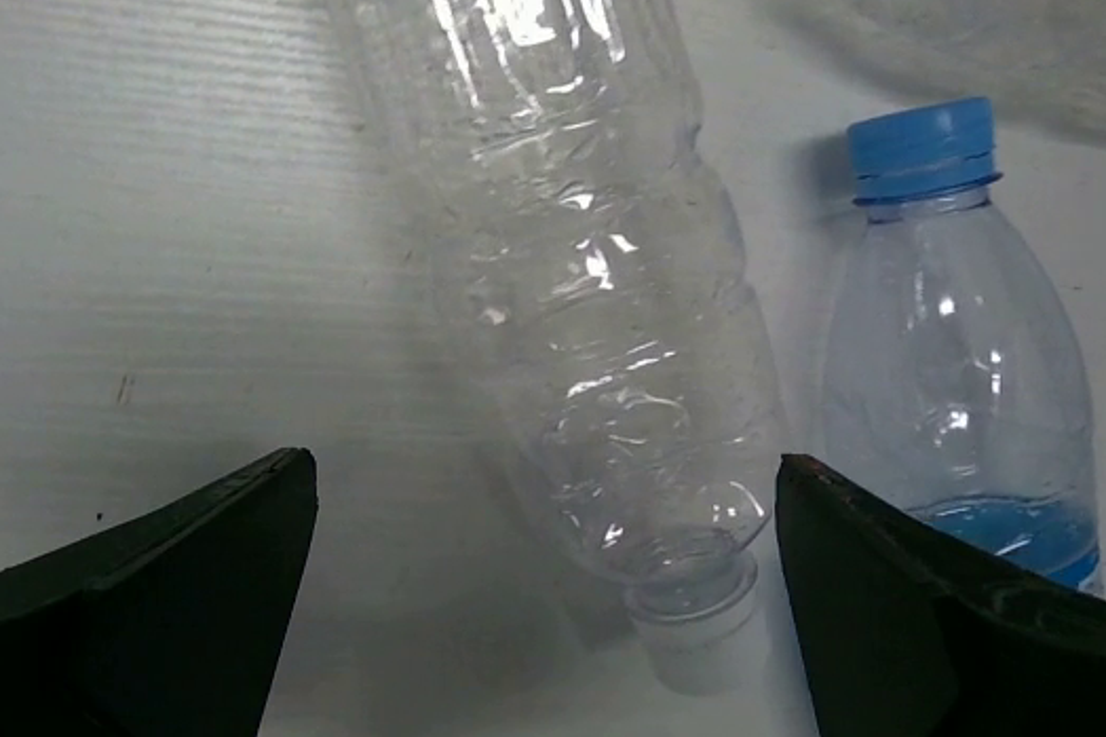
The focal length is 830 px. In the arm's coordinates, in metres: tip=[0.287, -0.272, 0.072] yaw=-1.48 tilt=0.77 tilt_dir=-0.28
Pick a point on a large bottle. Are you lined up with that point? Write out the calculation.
Large bottle: pixel (499, 1)
Where the gripper would land if lowered vertically: (470, 404)
Error right in the image ≈ 0.008 m
Error up in the image ≈ 0.095 m
Image right, in the arm's axes = (cos(yaw), sin(yaw)) = (cos(-1.48), sin(-1.48)) = (0.091, -0.996)
Image up, in the arm's axes = (-sin(yaw), cos(yaw)) = (0.996, 0.091)
Move = error right × image right + error up × image up = 0.008 × (0.091, -0.996) + 0.095 × (0.996, 0.091) = (0.095, 0.001) m
New position = tip + move = (0.287, -0.272) + (0.095, 0.001) = (0.382, -0.271) m
Length of the move = √(0.095² + 0.001²) = 0.095 m
Lined up (within 0.02 m)? 0.095 ≥ 0.02, so no
